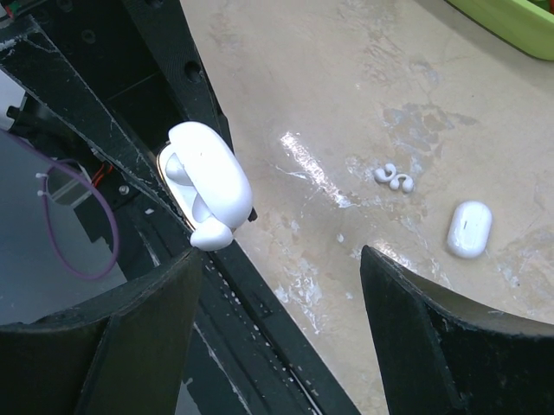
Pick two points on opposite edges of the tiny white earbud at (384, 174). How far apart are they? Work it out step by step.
True size ≈ 2.7 cm
Edges: (376, 179), (395, 168)
Size in pixels = √((395 - 376)² + (179 - 168)²) = 22 px
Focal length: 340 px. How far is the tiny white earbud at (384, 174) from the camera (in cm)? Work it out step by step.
Distance from the camera = focal length · true size / size in pixels = 340 · 2.7 / 22 = 41.7 cm
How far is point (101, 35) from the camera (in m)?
0.146
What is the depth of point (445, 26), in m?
0.471
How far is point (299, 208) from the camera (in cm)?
44.4
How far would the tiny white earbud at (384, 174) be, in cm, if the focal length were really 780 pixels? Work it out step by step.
Distance from the camera = focal length · true size / size in pixels = 780 · 2.7 / 22 = 95.7 cm
